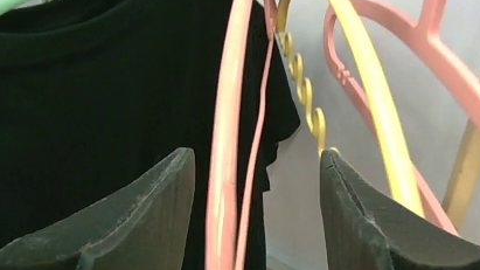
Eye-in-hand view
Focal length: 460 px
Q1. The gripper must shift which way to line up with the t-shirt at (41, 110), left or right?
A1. left

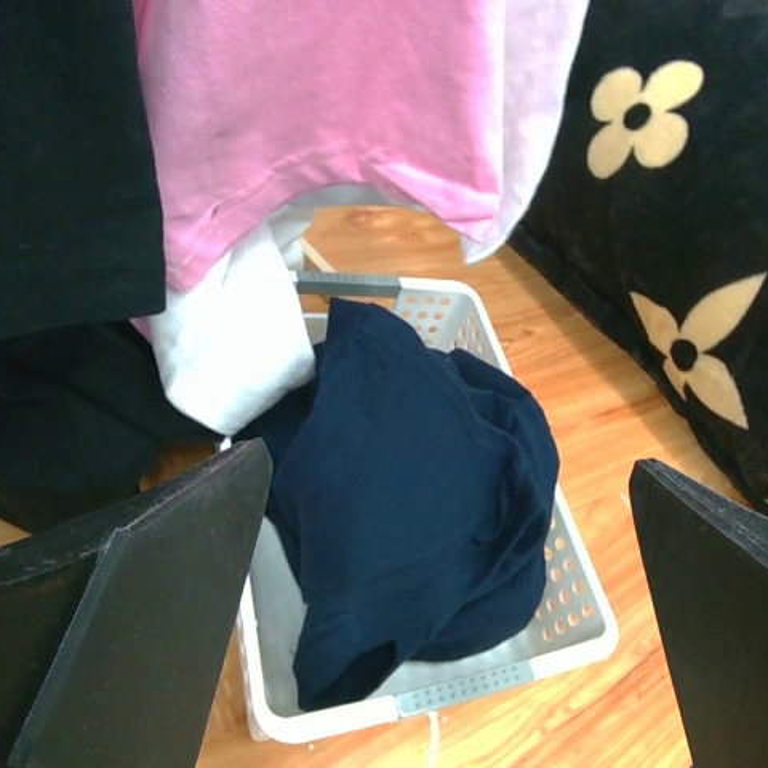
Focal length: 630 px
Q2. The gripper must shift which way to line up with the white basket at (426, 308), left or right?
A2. left

